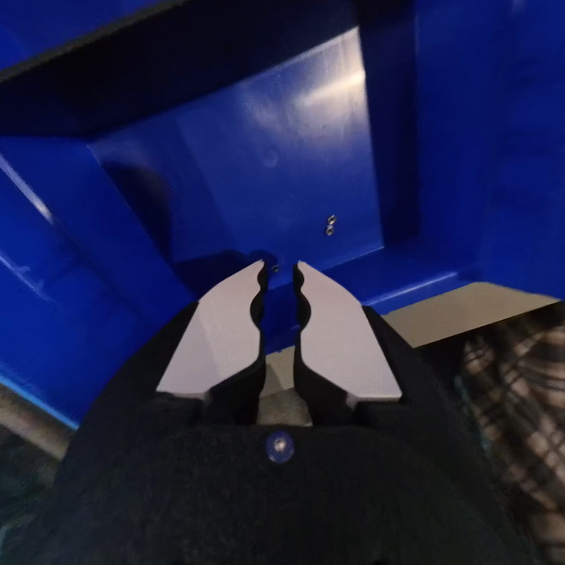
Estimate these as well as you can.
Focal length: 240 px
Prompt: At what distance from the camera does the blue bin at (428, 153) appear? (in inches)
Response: 5.8

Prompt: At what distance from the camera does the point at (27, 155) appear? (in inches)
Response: 3.8

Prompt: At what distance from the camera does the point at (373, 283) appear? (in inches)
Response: 6.2

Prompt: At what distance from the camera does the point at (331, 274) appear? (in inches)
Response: 7.1

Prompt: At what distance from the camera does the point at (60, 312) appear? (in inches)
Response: 3.7

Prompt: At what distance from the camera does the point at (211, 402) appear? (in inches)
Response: 2.4

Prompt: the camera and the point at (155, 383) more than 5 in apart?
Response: No

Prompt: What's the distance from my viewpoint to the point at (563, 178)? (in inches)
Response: 3.6

